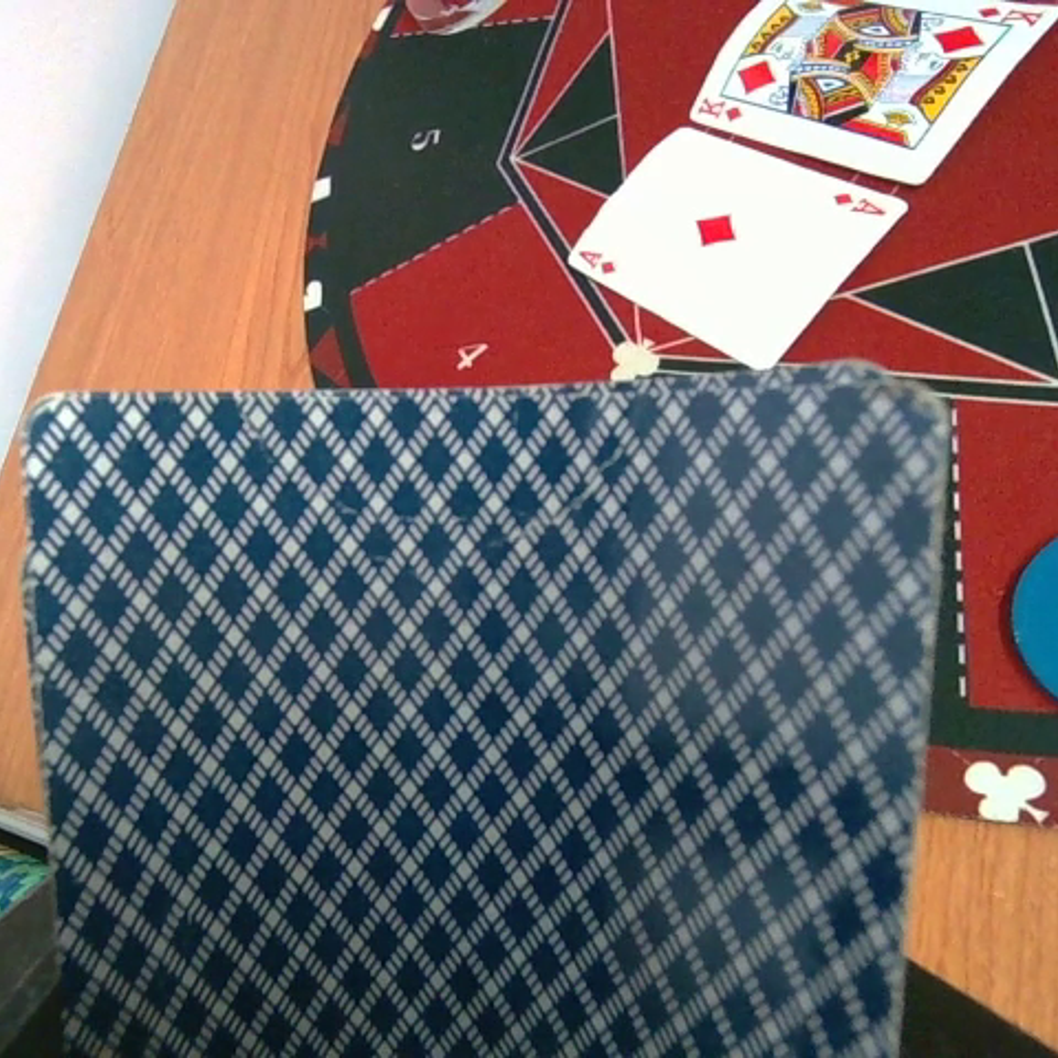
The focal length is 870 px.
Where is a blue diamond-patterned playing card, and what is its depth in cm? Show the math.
Location: (481, 717)
Edges: (40, 724), (924, 708)
Apparent size = sqrt((924 - 40)^2 + (724 - 708)^2) = 884 px
True size ≈ 5.7 cm
Depth = focal length * true size / apparent size = 870 * 5.7 / 884 = 5.6 cm
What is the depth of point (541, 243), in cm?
30.9
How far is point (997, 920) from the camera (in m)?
0.184
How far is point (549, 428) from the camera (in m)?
0.057
